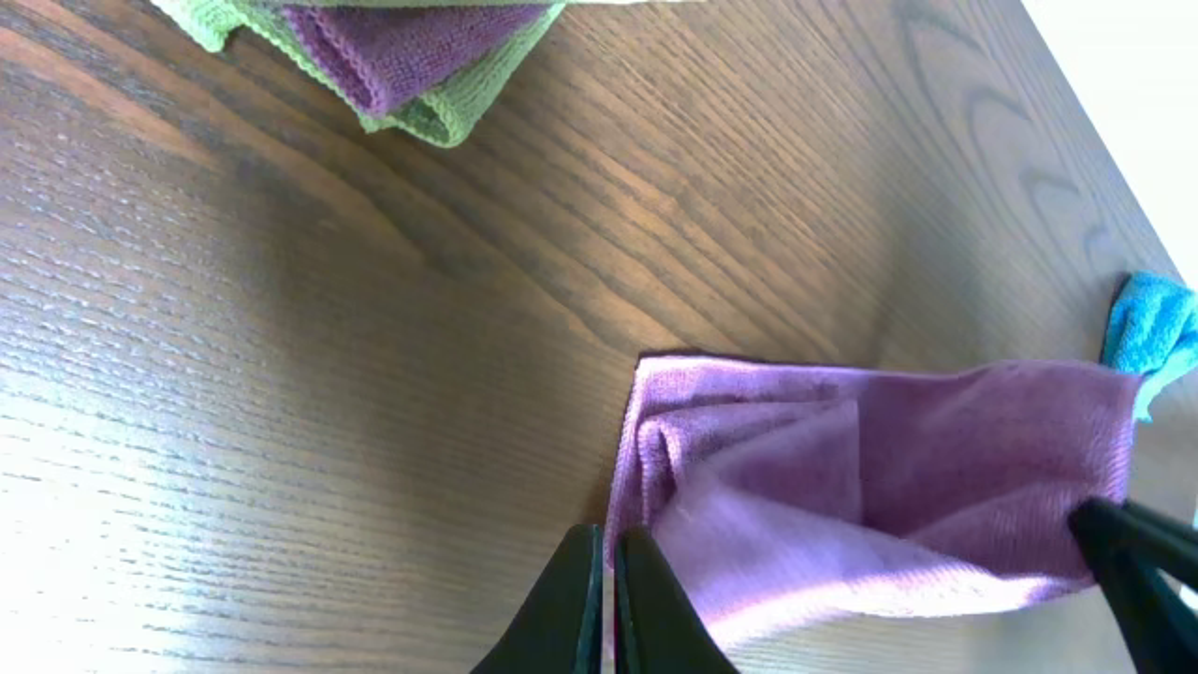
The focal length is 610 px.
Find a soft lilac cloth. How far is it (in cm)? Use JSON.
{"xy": [843, 489], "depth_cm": 30.3}
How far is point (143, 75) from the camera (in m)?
0.158
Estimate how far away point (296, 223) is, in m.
0.181
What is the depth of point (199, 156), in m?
0.166
